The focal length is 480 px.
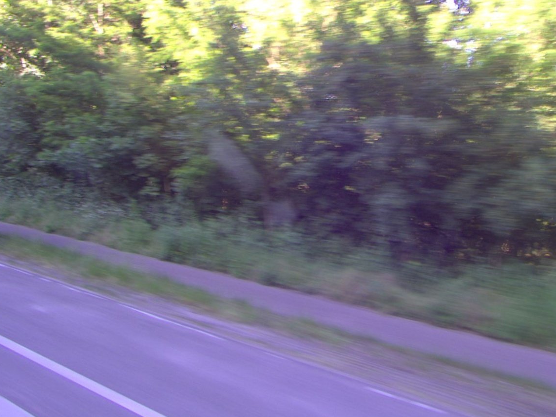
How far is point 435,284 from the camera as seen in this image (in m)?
9.13

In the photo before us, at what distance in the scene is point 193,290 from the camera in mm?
8831

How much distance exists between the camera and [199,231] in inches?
499

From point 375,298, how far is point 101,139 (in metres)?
10.5

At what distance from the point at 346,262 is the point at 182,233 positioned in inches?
169

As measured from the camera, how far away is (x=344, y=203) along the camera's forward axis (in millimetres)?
11686

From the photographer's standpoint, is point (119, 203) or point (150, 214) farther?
point (119, 203)

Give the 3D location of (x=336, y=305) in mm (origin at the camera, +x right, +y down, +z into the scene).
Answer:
(1133, 1787, 9114)

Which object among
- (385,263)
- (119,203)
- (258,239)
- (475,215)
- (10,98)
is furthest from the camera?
(10,98)

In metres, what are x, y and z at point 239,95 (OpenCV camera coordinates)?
(-0.83, -2.42, 10.96)

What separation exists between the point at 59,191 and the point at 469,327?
605 inches

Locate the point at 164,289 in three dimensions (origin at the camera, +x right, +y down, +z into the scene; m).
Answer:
(-1.88, 1.31, 8.38)

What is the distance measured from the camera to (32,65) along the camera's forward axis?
24827 mm

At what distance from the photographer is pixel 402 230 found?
916 cm

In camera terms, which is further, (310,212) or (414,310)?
(310,212)

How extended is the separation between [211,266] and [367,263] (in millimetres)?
3832

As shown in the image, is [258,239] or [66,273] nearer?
[66,273]

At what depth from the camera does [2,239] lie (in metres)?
13.2

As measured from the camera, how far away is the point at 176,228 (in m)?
13.5

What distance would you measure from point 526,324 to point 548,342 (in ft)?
1.36

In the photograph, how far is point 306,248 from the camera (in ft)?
35.3

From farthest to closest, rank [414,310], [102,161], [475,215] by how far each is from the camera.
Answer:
[102,161] → [475,215] → [414,310]

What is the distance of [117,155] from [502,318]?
11.7 metres
